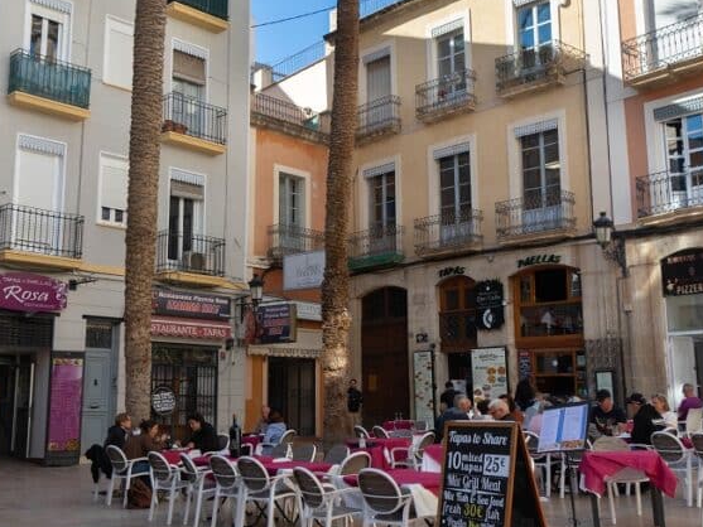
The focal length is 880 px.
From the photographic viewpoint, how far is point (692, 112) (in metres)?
19.2

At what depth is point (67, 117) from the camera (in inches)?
722

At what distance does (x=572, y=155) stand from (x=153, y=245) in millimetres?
11497

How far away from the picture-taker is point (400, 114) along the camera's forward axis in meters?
24.9

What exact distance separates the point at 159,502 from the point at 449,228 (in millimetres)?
12934

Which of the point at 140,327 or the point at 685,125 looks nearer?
the point at 140,327

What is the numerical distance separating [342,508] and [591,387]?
12473 mm

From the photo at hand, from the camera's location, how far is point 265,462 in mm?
9818

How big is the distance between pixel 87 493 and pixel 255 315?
818 centimetres

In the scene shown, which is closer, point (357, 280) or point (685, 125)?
point (685, 125)

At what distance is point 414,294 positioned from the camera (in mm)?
23630

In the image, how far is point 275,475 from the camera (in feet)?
29.1

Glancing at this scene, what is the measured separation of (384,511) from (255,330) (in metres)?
13.7

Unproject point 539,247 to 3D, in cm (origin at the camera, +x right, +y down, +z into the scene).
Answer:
(444, -38, 2117)

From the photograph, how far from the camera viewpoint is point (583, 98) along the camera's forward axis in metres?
21.0

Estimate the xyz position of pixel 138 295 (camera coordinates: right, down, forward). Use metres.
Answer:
(-3.19, 0.48, 12.92)

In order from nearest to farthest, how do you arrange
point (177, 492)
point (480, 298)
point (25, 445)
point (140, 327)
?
1. point (177, 492)
2. point (140, 327)
3. point (25, 445)
4. point (480, 298)

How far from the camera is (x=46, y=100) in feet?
57.9

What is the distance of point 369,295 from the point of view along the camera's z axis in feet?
83.1

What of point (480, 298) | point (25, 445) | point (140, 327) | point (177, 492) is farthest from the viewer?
point (480, 298)

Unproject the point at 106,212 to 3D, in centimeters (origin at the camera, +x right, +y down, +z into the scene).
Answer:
(-540, -112, 1899)

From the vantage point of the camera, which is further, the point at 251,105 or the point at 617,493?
the point at 251,105

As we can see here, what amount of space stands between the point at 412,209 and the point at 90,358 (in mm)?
9964
